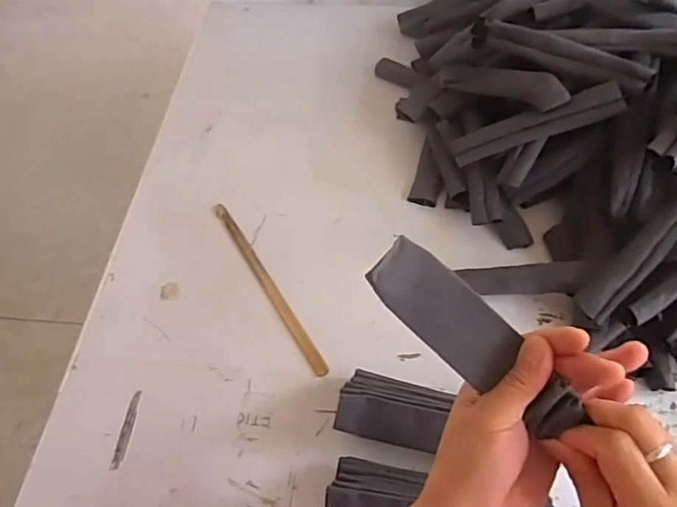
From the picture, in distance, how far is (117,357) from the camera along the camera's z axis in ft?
2.04

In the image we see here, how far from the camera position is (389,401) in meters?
0.52

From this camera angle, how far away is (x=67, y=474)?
1.835 feet

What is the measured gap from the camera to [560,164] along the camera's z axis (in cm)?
63.4

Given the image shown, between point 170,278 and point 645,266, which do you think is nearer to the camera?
point 645,266

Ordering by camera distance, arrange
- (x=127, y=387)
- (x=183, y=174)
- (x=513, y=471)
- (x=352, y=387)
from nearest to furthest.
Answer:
(x=513, y=471) → (x=352, y=387) → (x=127, y=387) → (x=183, y=174)

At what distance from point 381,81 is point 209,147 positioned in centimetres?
27.8

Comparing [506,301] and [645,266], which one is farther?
[506,301]

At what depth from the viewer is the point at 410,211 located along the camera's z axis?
0.71 m

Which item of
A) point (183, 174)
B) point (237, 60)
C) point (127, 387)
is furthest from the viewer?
point (237, 60)

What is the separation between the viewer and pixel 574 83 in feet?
1.96

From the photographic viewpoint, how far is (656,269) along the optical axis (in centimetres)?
55.8

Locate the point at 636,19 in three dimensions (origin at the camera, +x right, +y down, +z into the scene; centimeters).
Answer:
(33.2, -26.1, 61.2)

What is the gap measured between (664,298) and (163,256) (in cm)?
56.6

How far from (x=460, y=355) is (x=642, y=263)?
321mm

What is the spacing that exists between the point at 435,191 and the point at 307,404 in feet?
1.03

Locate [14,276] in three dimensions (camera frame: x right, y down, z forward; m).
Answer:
(-0.965, 0.069, 1.636)

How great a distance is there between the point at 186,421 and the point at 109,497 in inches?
3.94

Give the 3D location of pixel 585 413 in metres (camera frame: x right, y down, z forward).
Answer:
(0.144, 0.094, 0.321)

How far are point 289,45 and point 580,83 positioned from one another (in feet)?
1.57

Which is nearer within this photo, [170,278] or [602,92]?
[602,92]

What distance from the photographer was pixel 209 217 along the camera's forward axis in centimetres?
71.9

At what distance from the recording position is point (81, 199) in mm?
1766
